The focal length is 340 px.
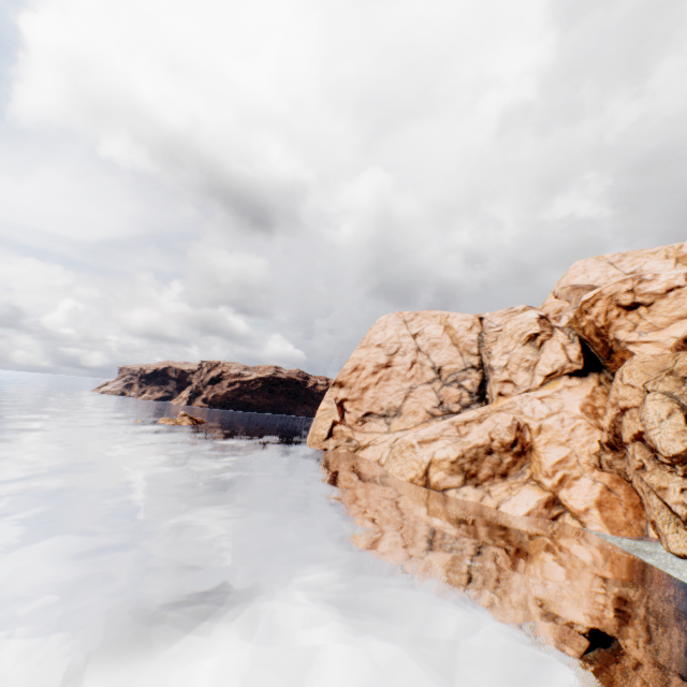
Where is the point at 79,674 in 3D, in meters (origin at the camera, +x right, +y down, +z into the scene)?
(-7.64, 9.60, 9.96)

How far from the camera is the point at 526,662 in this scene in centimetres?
1216

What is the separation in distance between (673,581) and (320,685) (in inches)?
859

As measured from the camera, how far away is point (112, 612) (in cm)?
1266

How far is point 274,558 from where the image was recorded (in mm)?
17750

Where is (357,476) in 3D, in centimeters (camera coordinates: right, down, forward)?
(158, 1450, 3756)

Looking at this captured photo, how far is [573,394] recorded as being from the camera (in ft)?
126

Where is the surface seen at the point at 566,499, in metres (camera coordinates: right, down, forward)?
(18.96, 13.29, 29.23)

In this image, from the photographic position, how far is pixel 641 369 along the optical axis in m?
28.2

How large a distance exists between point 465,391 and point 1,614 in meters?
56.7

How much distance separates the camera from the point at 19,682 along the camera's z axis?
9.55 m

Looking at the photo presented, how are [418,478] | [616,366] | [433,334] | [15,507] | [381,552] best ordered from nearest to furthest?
[381,552]
[15,507]
[418,478]
[616,366]
[433,334]

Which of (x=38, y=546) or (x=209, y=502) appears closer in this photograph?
(x=38, y=546)

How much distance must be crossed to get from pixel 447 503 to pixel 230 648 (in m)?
23.3

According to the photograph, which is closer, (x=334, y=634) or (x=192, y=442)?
(x=334, y=634)

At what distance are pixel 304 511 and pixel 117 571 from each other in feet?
40.4

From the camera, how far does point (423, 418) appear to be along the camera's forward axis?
57.4 metres

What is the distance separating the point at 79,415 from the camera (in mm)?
63438

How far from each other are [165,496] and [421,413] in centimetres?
4208

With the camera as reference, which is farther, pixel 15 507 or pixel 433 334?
pixel 433 334

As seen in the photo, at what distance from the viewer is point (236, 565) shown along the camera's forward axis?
55.0 ft

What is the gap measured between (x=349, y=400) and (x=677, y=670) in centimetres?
5260

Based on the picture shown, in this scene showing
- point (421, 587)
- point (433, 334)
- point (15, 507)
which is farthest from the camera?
point (433, 334)
